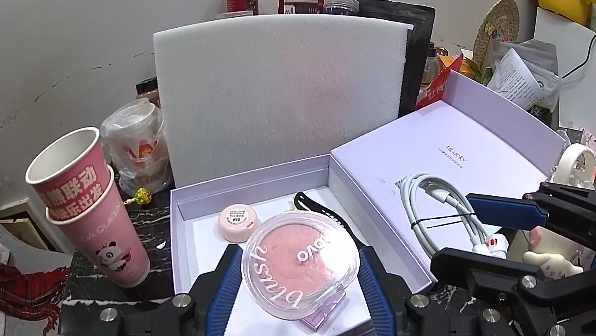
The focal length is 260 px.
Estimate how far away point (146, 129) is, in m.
0.317
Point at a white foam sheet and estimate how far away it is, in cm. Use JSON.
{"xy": [282, 93], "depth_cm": 31.8}
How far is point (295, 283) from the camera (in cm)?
11.0
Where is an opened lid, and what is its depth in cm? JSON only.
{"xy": [446, 169], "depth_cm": 27.6}
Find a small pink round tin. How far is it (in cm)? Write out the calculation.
Pixel: (237, 222)
Edges: (223, 238), (250, 206)
Size in the image = √((250 - 223)² + (238 - 206)²) = 42 px
Physical size ≈ 5.2 cm
Depth = focal length · physical size / size in the image = 260 · 5.2 / 42 = 32.2 cm
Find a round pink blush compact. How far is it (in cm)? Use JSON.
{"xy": [302, 272], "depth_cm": 11.3}
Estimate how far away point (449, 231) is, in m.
0.225
